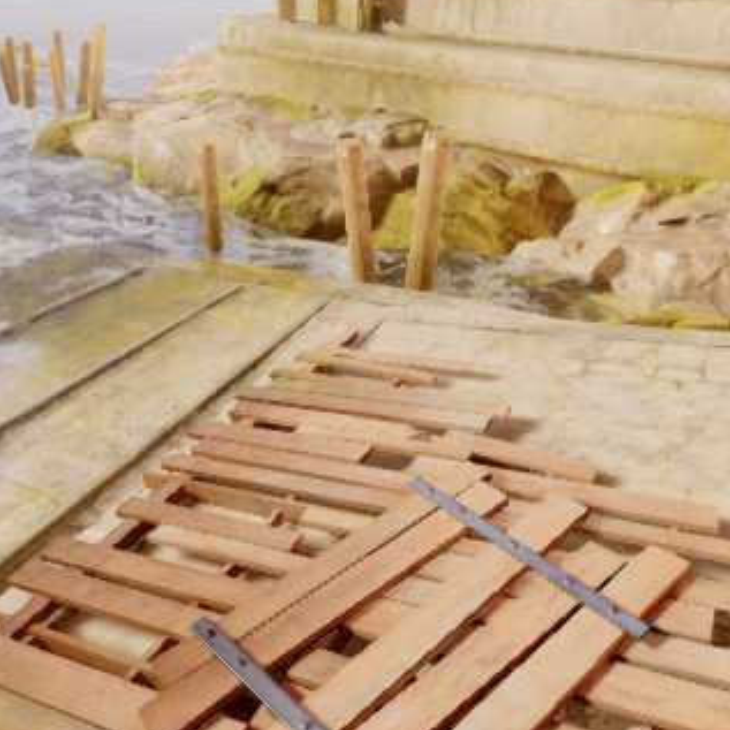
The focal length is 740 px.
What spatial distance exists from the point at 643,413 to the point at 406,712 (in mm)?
3473

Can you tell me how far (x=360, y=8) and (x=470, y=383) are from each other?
10.3 m

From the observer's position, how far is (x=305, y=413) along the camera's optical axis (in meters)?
6.67

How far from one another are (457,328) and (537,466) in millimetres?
2945

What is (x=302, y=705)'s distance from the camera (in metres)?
3.93

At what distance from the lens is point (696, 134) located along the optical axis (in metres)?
10.1

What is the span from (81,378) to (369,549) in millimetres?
4145

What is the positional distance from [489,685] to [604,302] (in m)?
6.68

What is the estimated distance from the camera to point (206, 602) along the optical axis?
4.80 m

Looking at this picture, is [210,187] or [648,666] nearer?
[648,666]

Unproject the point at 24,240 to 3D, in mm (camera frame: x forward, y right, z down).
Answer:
(11599, -5291, -2013)

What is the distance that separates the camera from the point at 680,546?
4601 millimetres

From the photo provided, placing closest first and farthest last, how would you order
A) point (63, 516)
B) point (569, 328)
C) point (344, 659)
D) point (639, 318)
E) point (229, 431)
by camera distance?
point (344, 659) < point (63, 516) < point (229, 431) < point (569, 328) < point (639, 318)

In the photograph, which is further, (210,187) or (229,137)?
(229,137)

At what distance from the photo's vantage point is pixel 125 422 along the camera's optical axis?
23.2 ft

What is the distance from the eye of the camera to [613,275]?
9751 mm

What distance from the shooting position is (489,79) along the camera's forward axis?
11720 millimetres

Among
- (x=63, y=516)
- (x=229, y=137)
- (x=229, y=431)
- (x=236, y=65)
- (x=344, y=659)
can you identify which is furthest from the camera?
(x=236, y=65)

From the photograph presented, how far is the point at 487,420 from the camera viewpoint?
612 centimetres

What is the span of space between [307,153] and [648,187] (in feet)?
18.1

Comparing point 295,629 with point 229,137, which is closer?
point 295,629

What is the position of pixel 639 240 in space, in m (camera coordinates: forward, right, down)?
(9.81, 3.78, -1.74)

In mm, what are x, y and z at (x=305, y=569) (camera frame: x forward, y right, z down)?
(4777, -345, 1182)
